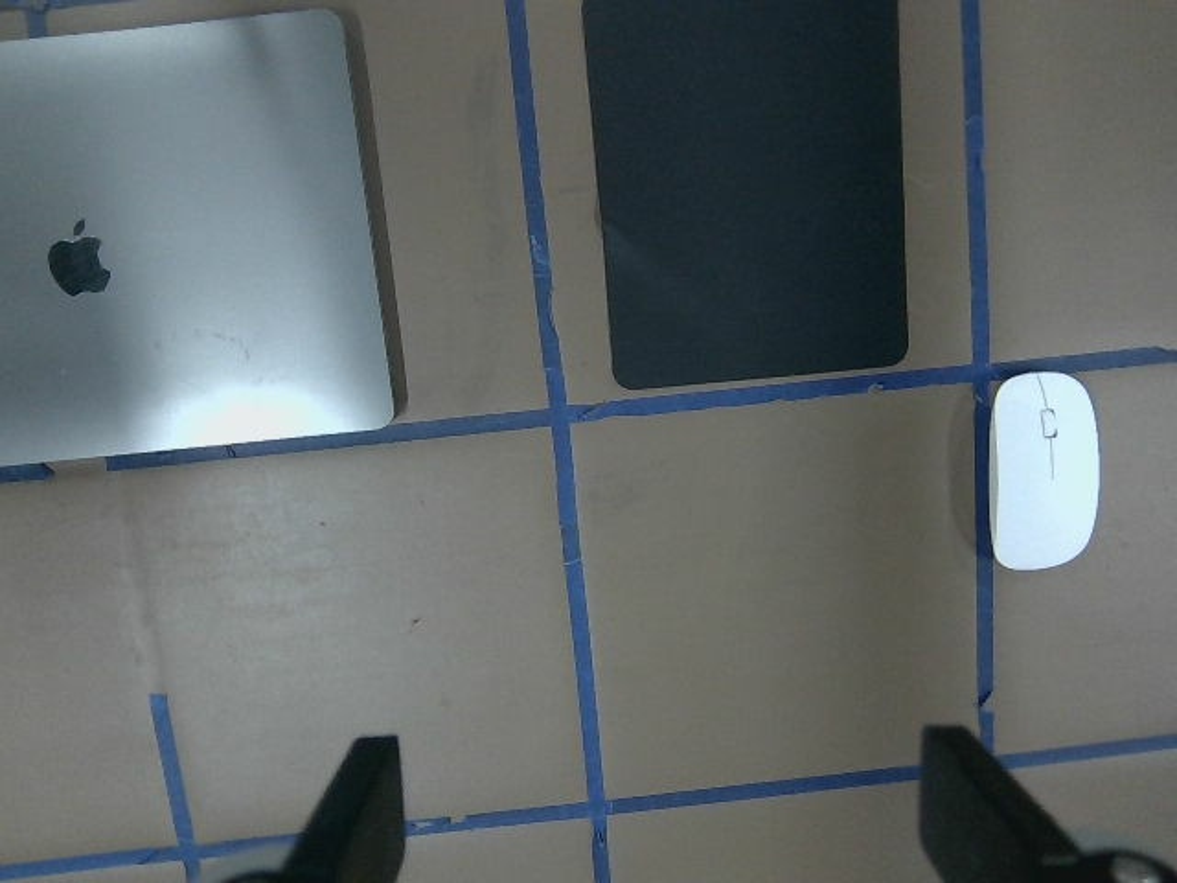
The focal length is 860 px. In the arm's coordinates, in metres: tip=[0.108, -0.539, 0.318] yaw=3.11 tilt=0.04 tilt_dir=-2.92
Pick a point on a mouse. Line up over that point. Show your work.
Mouse: at (1043, 433)
Where the gripper would land: (595, 485)
Gap right in the image ~ 0.252 m
Gap up in the image ~ 0.025 m
Image right, in the arm's axes = (cos(yaw), sin(yaw)) = (cos(3.11), sin(3.11)) = (-1.000, 0.032)
Image up, in the arm's axes = (-sin(yaw), cos(yaw)) = (-0.032, -1.000)
Move = gap right * image right + gap up * image up = 0.252 * (-1.000, 0.032) + 0.025 * (-0.032, -1.000) = (-0.253, -0.017) m
Goal = tip + move = (0.108, -0.539) + (-0.253, -0.017) = (-0.145, -0.556) m
Distance to move = sqrt((-0.253)**2 + (-0.017)**2) = 0.254 m
Lined up already (within 0.02 m)? 0.254 >= 0.02, so no
